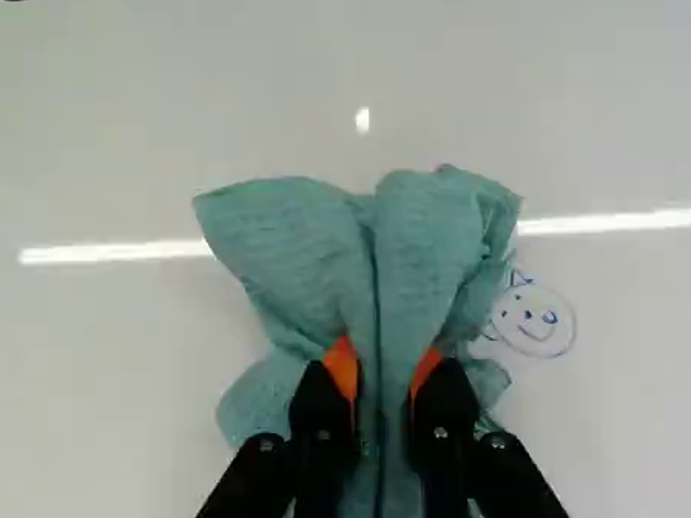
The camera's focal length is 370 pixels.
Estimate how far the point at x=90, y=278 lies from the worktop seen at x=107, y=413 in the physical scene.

Roughly 8.4 cm

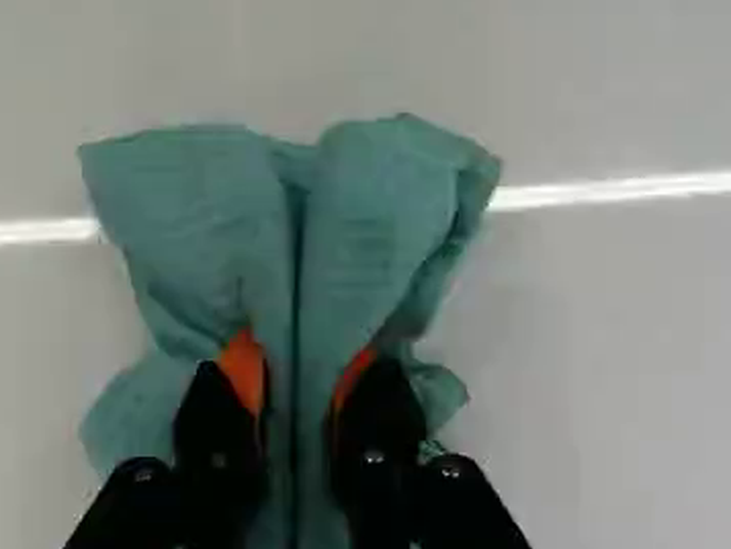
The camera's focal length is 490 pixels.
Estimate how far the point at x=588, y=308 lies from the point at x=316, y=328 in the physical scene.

Roughly 13.8 cm

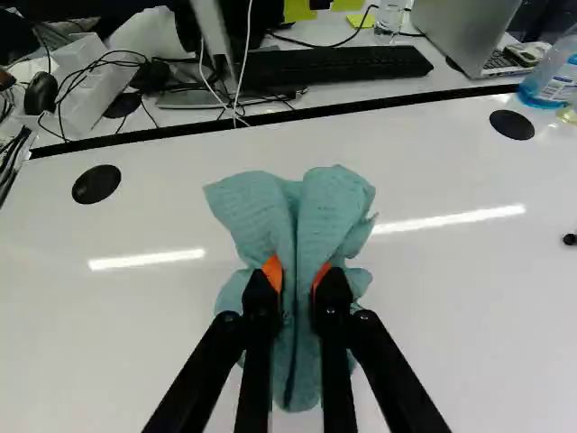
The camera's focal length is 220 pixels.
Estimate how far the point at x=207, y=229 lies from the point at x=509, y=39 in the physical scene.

Roughly 88.5 cm

